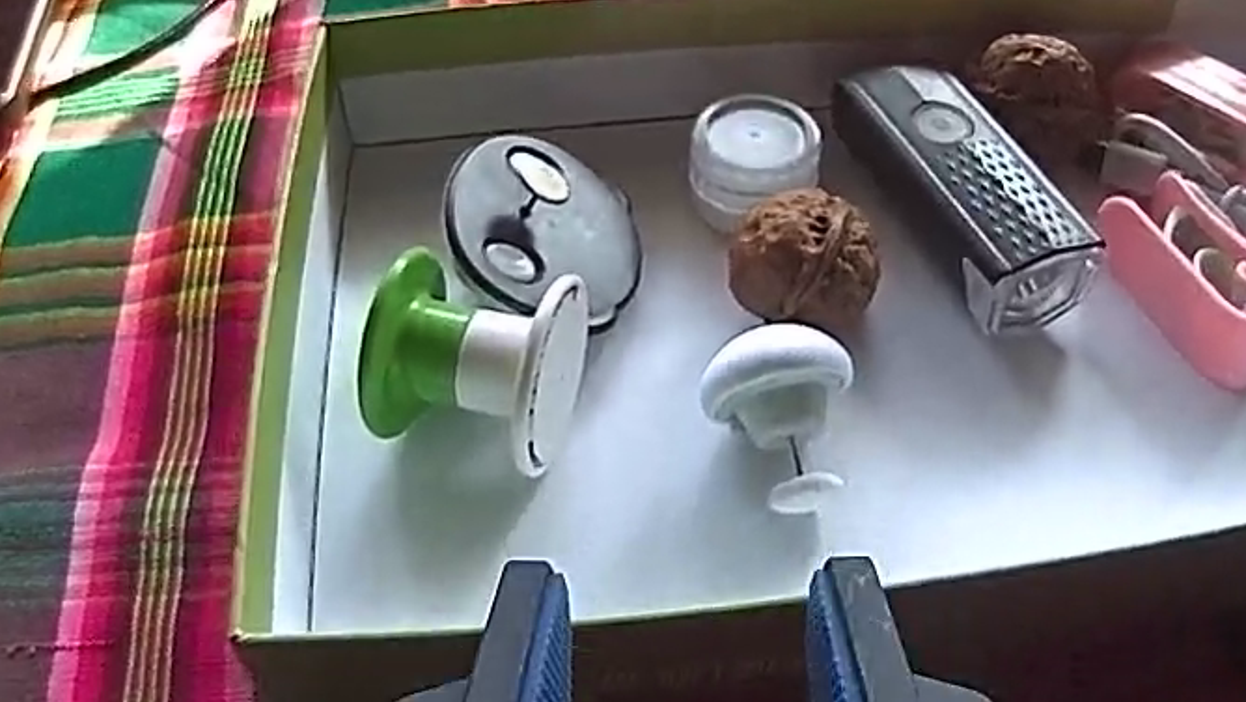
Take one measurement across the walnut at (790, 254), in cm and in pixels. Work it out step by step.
Real size ≈ 2.8 cm
Endpoints: (728, 244), (879, 269)
Size in pixels = sqrt((879 - 728)^2 + (269 - 244)^2) = 153 px
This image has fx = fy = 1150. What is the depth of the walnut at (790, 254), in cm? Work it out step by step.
Distance from the camera = focal length * real size / size in pixels = 1150 * 2.8 / 153 = 21.0 cm
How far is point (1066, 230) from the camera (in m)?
0.208
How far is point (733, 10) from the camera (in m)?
0.246
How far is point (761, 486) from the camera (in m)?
0.197
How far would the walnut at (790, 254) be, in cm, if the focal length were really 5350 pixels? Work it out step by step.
Distance from the camera = focal length * real size / size in pixels = 5350 * 2.8 / 153 = 97.9 cm
